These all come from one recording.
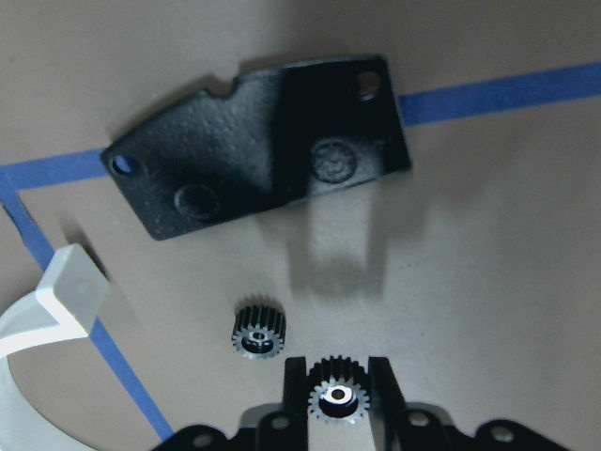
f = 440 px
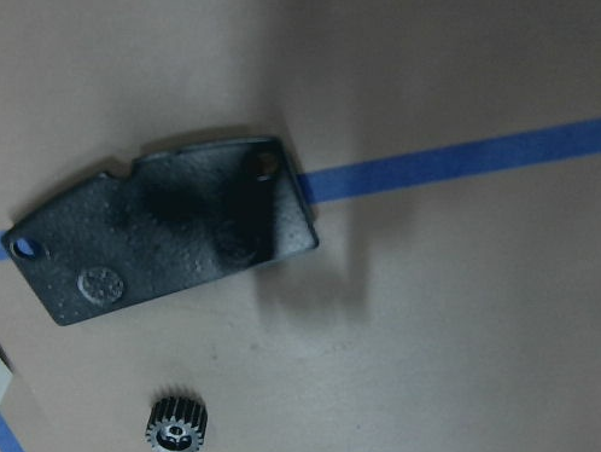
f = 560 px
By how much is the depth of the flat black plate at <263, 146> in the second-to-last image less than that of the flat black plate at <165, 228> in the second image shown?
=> 3.4 cm.
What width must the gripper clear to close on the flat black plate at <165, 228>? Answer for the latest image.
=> 4.1 cm.
